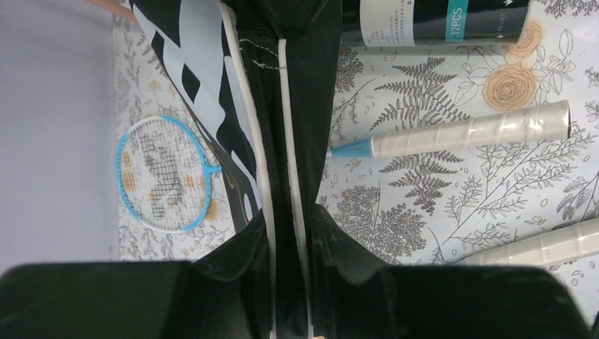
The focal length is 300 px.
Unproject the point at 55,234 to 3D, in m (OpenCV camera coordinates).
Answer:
(-0.434, 0.109, 0.531)

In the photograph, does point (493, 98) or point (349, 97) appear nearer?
point (493, 98)

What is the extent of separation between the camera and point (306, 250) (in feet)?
0.344

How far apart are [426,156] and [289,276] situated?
24.9 cm

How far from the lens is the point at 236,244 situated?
0.300 ft

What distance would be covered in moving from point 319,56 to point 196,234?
17.75 inches

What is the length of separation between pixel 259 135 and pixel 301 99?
20 mm

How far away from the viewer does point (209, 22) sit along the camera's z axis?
0.129 meters

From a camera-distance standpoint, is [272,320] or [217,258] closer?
[217,258]

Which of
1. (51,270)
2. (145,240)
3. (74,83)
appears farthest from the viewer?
(145,240)

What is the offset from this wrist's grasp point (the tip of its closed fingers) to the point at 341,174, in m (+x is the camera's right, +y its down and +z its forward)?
(0.050, -0.016, 0.208)

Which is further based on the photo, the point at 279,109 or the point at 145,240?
the point at 145,240

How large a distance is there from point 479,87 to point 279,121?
25.2 cm

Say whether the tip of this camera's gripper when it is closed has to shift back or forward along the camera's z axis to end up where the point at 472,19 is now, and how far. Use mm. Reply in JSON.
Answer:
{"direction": "forward", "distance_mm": 72}

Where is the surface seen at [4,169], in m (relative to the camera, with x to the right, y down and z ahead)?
(-0.444, -0.005, 0.451)

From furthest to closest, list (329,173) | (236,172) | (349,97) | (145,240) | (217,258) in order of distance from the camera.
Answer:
(145,240) > (329,173) > (349,97) > (236,172) > (217,258)

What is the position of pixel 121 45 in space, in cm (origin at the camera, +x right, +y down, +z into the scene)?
(-30.3, -21.5, 50.8)

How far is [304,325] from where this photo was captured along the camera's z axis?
108 mm

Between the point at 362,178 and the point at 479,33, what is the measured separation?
0.580 feet

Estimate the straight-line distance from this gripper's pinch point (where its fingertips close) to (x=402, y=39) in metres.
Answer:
0.188

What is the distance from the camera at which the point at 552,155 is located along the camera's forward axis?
0.851 ft

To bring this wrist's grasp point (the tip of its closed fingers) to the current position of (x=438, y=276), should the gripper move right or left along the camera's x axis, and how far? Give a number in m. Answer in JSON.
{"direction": "right", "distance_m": 0.017}

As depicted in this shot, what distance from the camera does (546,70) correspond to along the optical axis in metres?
0.252

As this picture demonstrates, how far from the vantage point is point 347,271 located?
0.069m

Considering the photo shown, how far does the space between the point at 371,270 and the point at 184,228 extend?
0.489m

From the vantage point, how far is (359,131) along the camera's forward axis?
0.338 meters

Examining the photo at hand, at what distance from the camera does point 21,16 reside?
428mm
